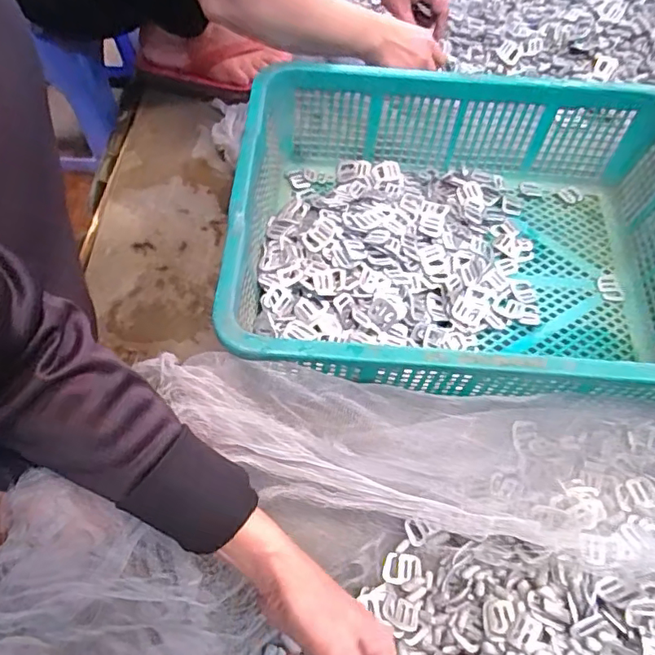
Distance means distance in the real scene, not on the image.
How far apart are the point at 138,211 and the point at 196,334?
0.195m

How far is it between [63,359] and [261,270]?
28.4cm

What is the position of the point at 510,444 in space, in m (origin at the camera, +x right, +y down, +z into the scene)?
(0.180, 0.118, 0.541)

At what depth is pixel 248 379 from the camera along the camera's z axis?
44.5cm

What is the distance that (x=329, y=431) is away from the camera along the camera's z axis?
41.6 cm

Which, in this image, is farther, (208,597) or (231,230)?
(231,230)

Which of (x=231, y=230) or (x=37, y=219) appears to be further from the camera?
(x=231, y=230)

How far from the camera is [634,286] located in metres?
0.666

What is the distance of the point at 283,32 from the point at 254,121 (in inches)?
5.17

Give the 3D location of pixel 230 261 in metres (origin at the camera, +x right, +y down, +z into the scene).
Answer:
(-0.086, -0.055, 0.484)

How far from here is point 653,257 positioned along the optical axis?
0.660m

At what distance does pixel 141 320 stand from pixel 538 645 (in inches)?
18.73

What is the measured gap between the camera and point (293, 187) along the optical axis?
70.4cm

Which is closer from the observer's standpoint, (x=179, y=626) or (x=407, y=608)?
(x=179, y=626)

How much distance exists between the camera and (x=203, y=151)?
73.7cm

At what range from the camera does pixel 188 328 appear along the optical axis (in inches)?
23.04

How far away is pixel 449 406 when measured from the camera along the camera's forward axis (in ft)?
1.505

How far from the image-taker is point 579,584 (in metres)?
0.408

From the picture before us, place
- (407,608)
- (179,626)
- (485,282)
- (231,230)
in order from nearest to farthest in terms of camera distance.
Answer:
1. (179,626)
2. (407,608)
3. (231,230)
4. (485,282)

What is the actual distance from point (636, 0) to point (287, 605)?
1010 millimetres

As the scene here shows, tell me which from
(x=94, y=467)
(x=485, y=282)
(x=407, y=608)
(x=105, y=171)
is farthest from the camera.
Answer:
(x=105, y=171)

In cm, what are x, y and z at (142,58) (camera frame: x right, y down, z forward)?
(-26.3, -37.5, 80.2)

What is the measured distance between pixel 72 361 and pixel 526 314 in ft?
1.601
